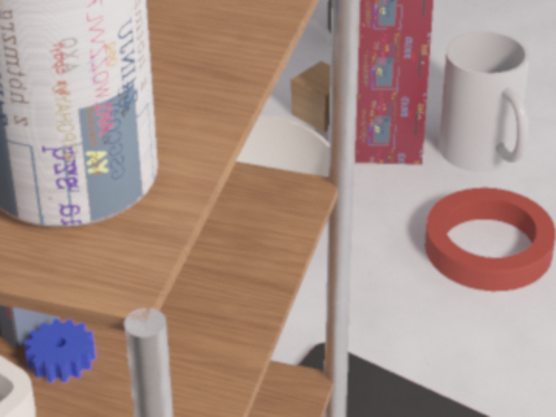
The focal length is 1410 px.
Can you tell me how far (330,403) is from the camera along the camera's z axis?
35.17 inches

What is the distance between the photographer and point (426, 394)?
1.078 m

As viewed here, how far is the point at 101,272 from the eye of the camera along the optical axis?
1.642ft

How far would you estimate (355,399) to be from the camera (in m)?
1.074

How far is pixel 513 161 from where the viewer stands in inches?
49.72

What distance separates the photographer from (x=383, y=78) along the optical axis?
1247mm
